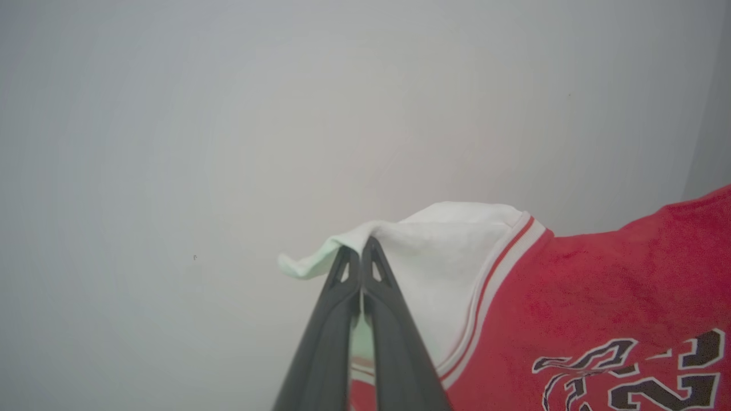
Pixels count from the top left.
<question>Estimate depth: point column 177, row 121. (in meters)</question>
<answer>0.329</answer>
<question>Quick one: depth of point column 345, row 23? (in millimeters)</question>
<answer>341</answer>
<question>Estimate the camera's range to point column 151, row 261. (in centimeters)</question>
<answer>32.7</answer>
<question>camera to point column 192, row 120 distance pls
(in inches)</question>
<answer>13.0</answer>
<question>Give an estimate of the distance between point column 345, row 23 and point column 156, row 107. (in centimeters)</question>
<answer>25.0</answer>
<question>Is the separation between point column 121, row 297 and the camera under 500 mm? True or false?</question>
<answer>True.</answer>
